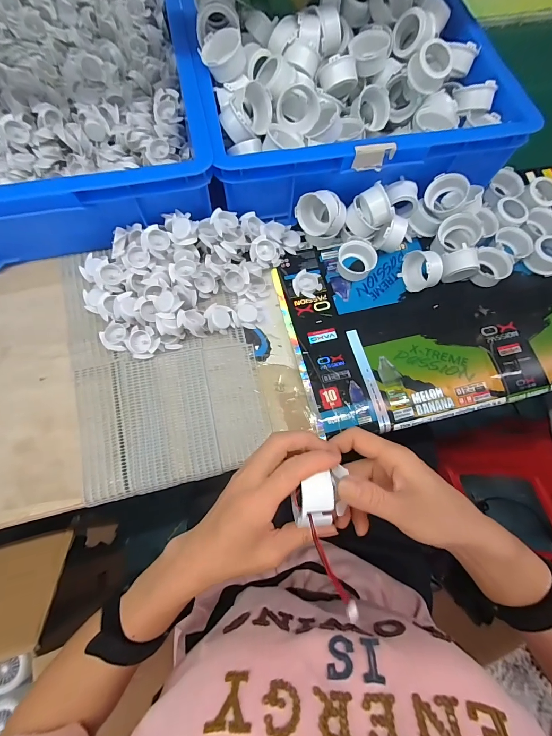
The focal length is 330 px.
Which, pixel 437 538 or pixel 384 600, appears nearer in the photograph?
pixel 437 538

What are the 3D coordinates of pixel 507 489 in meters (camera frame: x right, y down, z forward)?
(0.709, 0.371, 1.011)

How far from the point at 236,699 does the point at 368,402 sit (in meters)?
0.301

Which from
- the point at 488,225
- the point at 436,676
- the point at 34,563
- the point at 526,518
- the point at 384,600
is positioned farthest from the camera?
the point at 526,518

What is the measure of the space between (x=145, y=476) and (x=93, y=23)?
69.6cm

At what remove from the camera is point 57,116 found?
47.1 cm

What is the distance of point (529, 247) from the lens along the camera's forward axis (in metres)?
0.473

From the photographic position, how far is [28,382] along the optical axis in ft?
1.338

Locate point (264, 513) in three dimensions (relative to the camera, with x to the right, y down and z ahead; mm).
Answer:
(-8, 104, 237)

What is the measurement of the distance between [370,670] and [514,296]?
51.8 cm

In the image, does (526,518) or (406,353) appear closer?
(406,353)

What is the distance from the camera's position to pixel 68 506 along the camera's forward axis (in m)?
0.364

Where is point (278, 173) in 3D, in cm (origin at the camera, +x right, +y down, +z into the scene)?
(0.4, -23.6, 40.1)

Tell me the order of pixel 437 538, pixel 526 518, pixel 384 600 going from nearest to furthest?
pixel 437 538
pixel 384 600
pixel 526 518

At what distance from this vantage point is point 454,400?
41.6cm

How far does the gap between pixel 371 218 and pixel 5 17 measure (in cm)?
62.1

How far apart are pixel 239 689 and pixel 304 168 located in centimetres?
47.9

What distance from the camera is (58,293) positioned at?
1.468 feet

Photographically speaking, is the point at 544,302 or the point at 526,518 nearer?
the point at 544,302

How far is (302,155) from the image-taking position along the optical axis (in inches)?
15.34

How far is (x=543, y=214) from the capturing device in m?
0.493

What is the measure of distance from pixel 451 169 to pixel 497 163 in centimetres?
6.9

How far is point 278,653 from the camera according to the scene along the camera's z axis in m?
0.208
